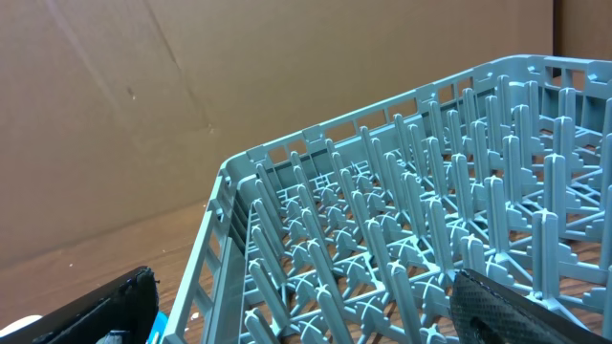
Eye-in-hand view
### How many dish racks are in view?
One

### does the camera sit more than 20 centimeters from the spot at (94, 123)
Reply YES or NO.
YES

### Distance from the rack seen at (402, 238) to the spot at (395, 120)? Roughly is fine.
18 centimeters

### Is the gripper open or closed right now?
Open

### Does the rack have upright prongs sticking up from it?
Yes, many of them

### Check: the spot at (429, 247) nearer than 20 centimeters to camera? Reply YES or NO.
NO

